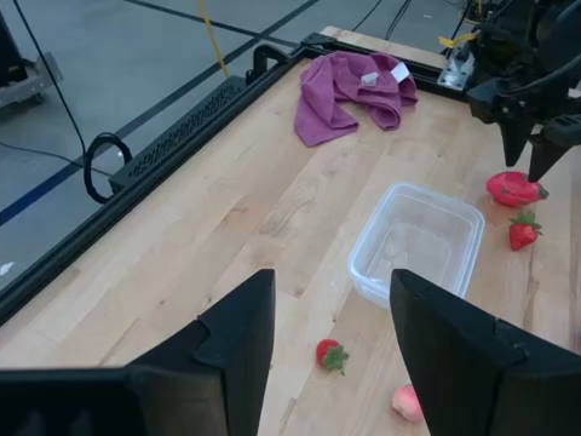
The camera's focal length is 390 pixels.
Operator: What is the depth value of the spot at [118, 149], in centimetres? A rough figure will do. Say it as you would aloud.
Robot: one hundred seventy-eight centimetres
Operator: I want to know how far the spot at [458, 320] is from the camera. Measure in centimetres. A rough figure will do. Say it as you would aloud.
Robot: seven centimetres
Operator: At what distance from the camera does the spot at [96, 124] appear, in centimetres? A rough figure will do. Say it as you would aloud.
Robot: two hundred five centimetres
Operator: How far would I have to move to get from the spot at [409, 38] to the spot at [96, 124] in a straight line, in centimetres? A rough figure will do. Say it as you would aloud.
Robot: two hundred fourteen centimetres
